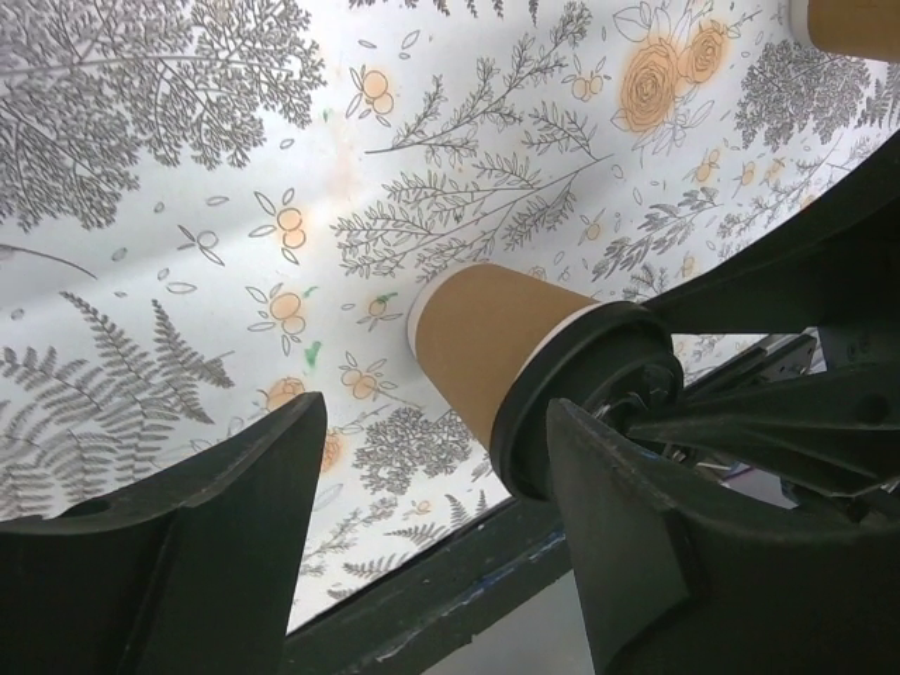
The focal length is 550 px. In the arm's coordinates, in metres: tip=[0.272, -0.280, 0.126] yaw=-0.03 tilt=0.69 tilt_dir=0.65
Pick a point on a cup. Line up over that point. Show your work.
Cup: pixel (861, 28)
Where the gripper would land: (297, 287)
Offset right in the image ≈ 0.295 m
Offset up in the image ≈ 0.102 m
Image right, in the arm's axes = (cos(yaw), sin(yaw)) = (cos(-0.03), sin(-0.03)) = (1.000, -0.030)
Image up, in the arm's axes = (-sin(yaw), cos(yaw)) = (0.030, 1.000)
Move = offset right × image right + offset up × image up = 0.295 × (1.000, -0.030) + 0.102 × (0.030, 1.000) = (0.298, 0.093) m
Target = tip + move = (0.272, -0.280) + (0.298, 0.093) = (0.570, -0.187) m
Distance to move = √(0.298² + 0.093²) = 0.312 m
Lined up already (within 0.02 m)? 0.312 ≥ 0.02, so no
